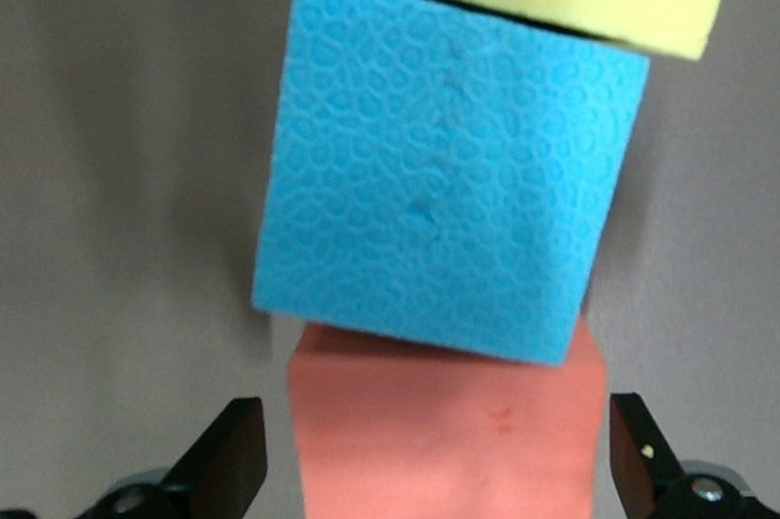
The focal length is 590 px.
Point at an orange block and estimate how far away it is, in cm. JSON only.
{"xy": [443, 452], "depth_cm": 12.5}
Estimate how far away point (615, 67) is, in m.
0.094
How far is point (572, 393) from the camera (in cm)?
12.1
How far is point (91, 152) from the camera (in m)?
0.156
